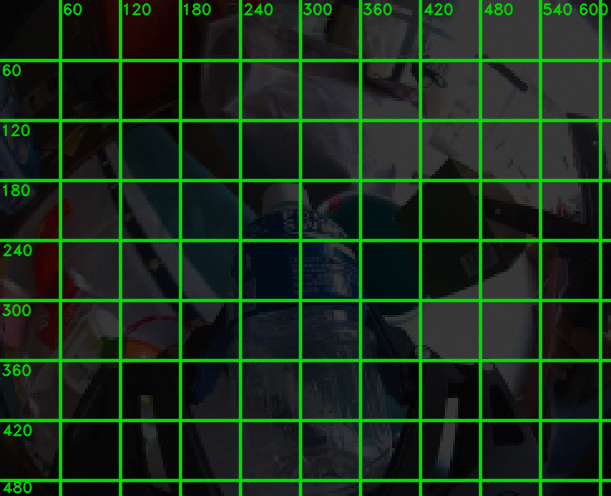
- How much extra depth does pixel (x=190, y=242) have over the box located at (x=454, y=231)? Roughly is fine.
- 10 centimeters
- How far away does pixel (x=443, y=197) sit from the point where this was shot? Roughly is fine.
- 16 centimeters
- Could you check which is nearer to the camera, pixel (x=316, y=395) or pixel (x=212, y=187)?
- pixel (x=316, y=395)
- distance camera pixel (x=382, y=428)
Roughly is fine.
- 6 centimeters
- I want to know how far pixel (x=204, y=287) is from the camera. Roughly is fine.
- 23 centimeters
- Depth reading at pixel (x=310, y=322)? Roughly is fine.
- 8 centimeters
